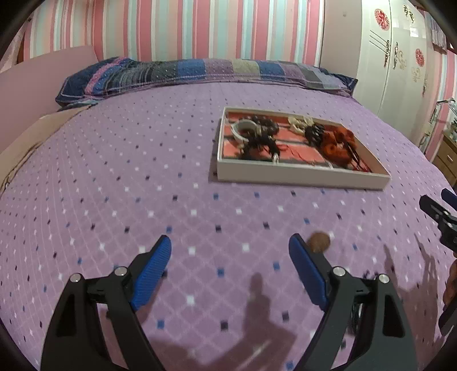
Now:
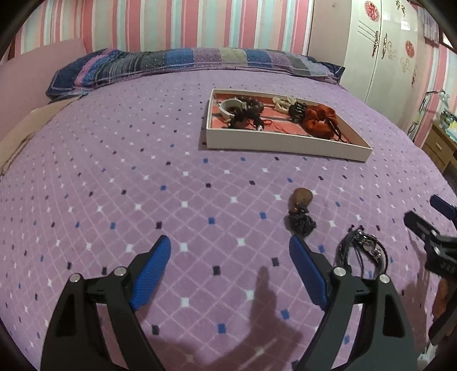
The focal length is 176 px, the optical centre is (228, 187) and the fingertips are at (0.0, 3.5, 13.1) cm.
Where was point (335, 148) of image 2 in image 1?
[355, 179]
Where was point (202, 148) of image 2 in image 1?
[213, 180]
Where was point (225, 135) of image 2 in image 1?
[238, 168]
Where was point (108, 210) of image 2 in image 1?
[111, 250]
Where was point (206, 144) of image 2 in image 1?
[217, 175]
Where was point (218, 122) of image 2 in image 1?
[230, 146]
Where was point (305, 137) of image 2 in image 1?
[324, 169]
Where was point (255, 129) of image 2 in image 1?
[271, 159]
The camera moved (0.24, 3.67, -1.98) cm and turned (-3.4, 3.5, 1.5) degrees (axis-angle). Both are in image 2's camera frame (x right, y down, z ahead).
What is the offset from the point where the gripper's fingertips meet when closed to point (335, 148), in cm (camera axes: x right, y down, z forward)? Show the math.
In image 1: (355, 179)
Lens distortion: too large to triangulate
Estimated depth ~ 26.5 cm
Right of the camera ~ 18.9 cm
Down from the camera ~ -6.9 cm
Offset = (right, down, depth) - fingertips = (18.9, -6.9, 26.5) - (0.0, 3.5, 13.1) = (18.9, -10.4, 13.4) cm
Between the fingers? no
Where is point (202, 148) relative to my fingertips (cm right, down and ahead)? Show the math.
In image 1: (213, 180)
Lens distortion: small
Corrected for the turn = (213, 180) rotated by (3.4, -3.5, -1.5) degrees = (202, 170)
Disparity in y = 170 - 148 = 22 px
Pixels from centre = 170 - 187 = -17 px
Depth = (focal length * move down - pixels from centre * move ahead) / disparity = (176 * 3.67 - (-17) * (-1.98)) / 22 = (645.92 - 33.66) / 22 = 612.26 / 22 = 27.8 cm
Right of the camera ~ -4.2 cm
Down from the camera ~ -6.3 cm
Offset = (right, down, depth) - fingertips = (-4.2, -6.3, 27.8) - (0.0, 3.5, 13.1) = (-4.2, -9.8, 14.7) cm
Between the fingers? no
